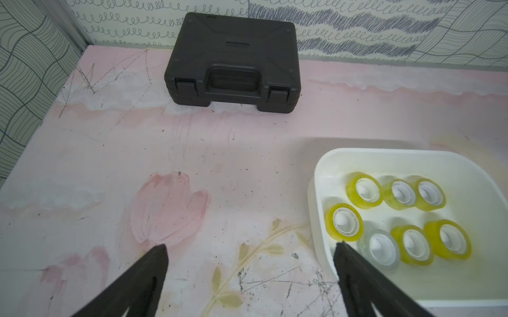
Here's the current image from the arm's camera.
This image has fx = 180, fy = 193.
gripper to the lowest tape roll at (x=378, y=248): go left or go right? right
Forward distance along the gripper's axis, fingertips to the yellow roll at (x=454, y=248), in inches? about 4.2 in
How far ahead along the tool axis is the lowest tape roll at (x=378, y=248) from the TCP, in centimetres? about 10.2 cm
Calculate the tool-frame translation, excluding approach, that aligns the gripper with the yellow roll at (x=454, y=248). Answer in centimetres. 28.8 cm to the right, 13.8 cm down
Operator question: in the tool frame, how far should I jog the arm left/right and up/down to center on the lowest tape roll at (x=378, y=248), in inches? 6.9 in to the right, 5.2 in down
